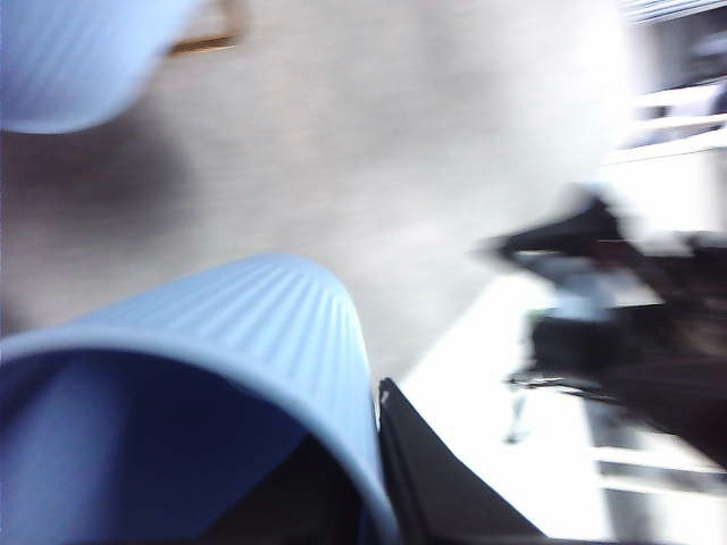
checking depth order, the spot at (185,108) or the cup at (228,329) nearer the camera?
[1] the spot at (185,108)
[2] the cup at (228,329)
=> 2
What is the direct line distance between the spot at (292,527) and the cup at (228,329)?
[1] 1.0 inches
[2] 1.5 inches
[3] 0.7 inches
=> 2
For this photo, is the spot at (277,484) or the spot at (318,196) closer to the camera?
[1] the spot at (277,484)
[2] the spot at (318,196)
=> 1
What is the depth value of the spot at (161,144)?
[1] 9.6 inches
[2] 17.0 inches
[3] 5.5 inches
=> 1
